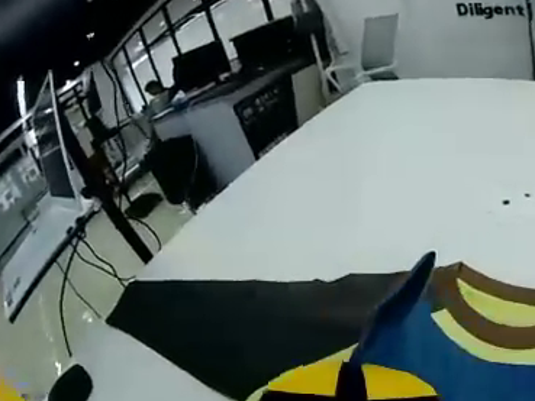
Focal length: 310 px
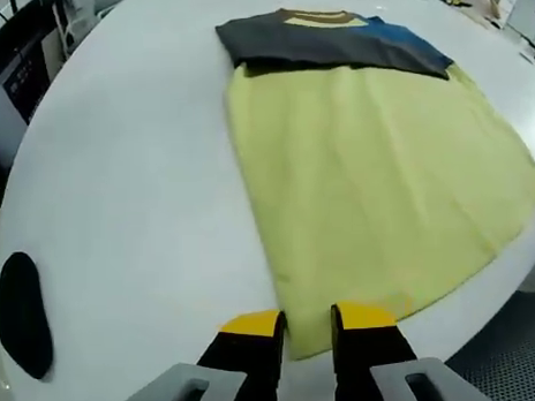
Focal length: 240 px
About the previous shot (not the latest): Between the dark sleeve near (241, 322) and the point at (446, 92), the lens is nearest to the dark sleeve near (241, 322).
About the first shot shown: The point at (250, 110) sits 205.6 centimetres from the camera.
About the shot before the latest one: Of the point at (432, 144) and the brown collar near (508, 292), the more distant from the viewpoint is the point at (432, 144).
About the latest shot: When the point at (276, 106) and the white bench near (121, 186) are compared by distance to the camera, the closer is the white bench near (121, 186).
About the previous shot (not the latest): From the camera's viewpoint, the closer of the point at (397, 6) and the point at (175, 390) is the point at (175, 390).
